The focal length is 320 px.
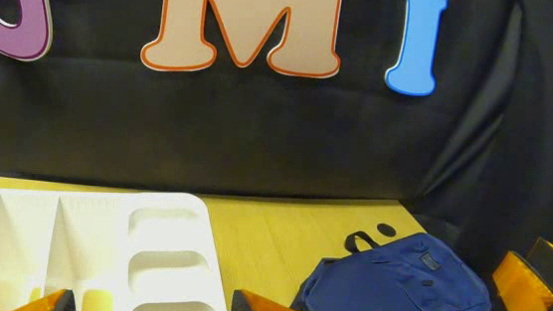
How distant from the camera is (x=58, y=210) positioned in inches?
12.09

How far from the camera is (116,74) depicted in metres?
0.44

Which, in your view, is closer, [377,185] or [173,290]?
[173,290]

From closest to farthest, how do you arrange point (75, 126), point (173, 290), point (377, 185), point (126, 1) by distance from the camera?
point (173, 290) → point (126, 1) → point (75, 126) → point (377, 185)

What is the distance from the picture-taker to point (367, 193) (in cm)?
80.6

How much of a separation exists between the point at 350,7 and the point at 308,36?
10.6cm

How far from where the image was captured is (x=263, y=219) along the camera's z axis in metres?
0.68

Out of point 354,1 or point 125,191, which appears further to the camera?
point 125,191

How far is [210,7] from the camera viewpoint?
0.42m

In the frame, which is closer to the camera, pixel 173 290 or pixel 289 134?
pixel 173 290

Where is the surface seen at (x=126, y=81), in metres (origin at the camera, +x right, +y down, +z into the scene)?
(-0.232, -0.139, 0.458)

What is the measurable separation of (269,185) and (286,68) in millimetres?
305

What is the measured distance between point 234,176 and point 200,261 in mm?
352

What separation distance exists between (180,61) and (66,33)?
0.616 feet

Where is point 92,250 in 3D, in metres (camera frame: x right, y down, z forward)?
(-0.251, 0.156, 0.373)

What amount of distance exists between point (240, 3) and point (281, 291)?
0.53 meters

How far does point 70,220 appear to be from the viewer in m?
0.34

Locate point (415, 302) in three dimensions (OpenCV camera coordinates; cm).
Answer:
(25.4, 25.5, 44.1)

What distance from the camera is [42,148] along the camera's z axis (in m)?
0.50

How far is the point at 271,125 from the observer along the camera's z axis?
1.955 ft

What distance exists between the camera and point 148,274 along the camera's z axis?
29.0cm

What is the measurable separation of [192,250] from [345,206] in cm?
57.2

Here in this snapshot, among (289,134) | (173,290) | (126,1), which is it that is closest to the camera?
(173,290)
